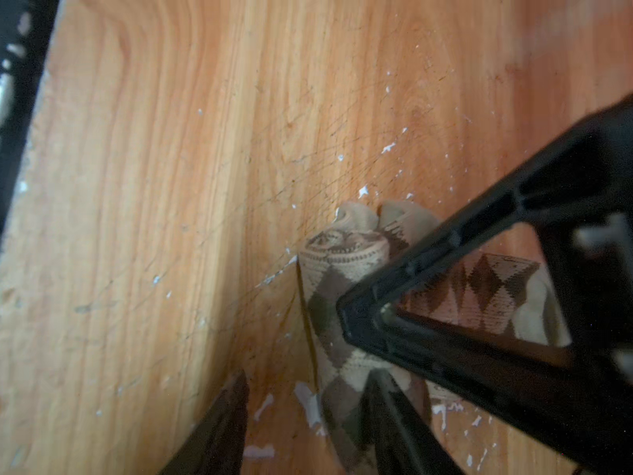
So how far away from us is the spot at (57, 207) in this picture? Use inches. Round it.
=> approximately 3 inches
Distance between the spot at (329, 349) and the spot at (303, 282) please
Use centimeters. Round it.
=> approximately 3 centimeters
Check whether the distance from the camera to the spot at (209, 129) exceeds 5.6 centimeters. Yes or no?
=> yes
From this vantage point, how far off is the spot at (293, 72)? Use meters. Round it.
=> approximately 0.12 meters
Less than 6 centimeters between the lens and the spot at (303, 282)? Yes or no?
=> no
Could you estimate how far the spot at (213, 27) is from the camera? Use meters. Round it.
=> approximately 0.10 meters
